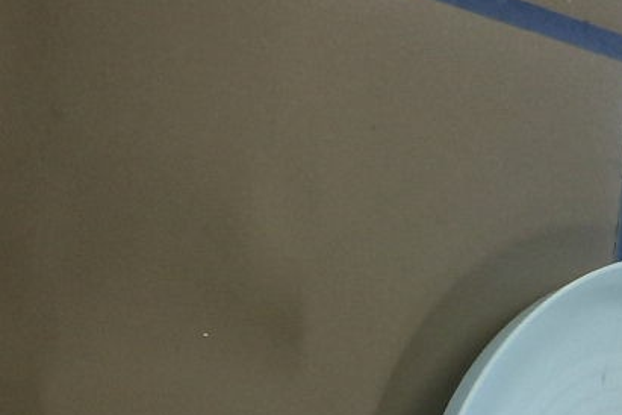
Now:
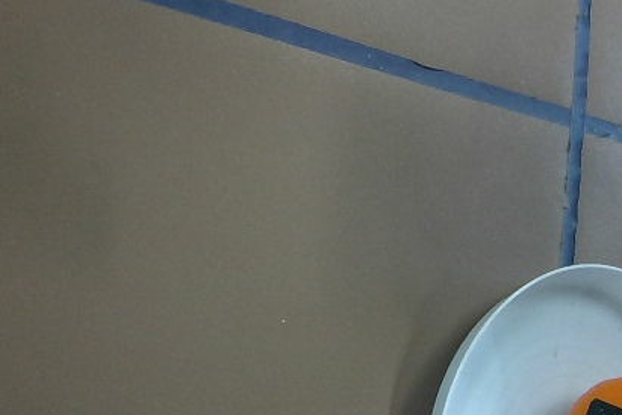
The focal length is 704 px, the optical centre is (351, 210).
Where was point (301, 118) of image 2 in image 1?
[239, 40]
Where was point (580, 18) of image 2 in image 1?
out of view
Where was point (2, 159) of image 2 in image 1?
out of view
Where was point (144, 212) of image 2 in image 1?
out of view
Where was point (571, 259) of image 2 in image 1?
out of view
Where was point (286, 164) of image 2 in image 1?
[214, 106]
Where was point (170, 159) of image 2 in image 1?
[28, 94]
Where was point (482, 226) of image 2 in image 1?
[505, 200]
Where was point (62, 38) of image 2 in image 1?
out of view
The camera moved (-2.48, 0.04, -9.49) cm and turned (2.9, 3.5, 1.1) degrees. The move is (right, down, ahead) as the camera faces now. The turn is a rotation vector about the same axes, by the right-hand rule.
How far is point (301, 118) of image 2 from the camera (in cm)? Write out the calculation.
In image 1: (239, 40)
Lens distortion: small
Corrected for the turn = (239, 40) rotated by (-2.9, -3.5, -1.1) degrees = (193, 78)
Disparity in x = 193 - 301 = -108 px
Pixels from centre = 193 - 351 = -158 px
Depth = (focal length * move right - pixels from centre * move ahead) / disparity = (704 * (-2.48) - (-158) * (-9.49)) / (-108) = (-1745.92 - 1499.42) / (-108) = -3245.34 / (-108) = 30.0 cm
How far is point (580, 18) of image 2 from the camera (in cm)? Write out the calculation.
In image 1: out of view, so can't triangulate
Depth by eye: about 38.2 cm
